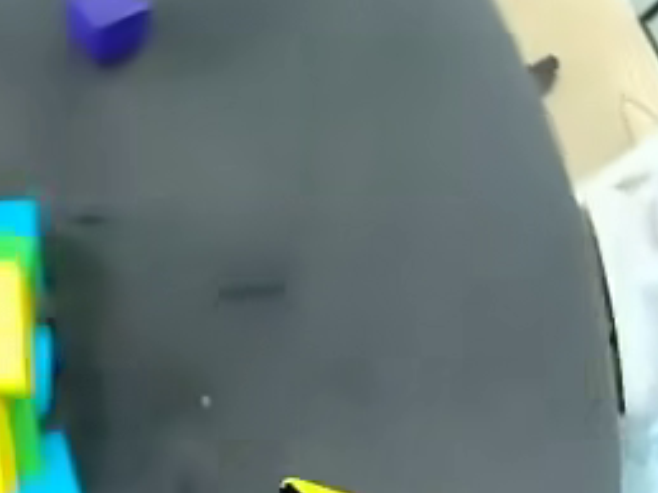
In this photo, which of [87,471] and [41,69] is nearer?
[87,471]

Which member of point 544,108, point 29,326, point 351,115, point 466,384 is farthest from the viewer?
point 544,108

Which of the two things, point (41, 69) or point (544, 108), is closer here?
point (41, 69)

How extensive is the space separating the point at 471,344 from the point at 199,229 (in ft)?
0.497

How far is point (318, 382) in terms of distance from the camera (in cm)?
22.9

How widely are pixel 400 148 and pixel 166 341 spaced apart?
0.166 metres

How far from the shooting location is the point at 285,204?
0.820 feet

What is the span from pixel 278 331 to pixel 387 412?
65 mm

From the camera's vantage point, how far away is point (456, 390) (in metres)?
0.262

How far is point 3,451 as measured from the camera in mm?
97

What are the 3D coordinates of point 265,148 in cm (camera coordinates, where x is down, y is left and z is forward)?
(-4.7, 2.9, 25.6)

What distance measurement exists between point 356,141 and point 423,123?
53mm

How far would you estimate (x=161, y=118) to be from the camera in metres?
0.238

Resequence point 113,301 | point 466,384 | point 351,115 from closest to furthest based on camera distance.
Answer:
point 113,301
point 466,384
point 351,115

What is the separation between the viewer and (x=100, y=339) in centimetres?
19.3

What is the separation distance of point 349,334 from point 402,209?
0.245 ft

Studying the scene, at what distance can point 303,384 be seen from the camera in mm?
225

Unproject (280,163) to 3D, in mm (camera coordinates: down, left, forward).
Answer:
(-39, 22, 256)

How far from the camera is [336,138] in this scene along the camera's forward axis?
27.7 centimetres

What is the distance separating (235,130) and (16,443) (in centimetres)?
17.7

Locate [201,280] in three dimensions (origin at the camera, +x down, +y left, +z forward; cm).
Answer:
(1.4, 5.3, 22.0)

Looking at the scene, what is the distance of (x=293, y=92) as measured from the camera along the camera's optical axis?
276 millimetres
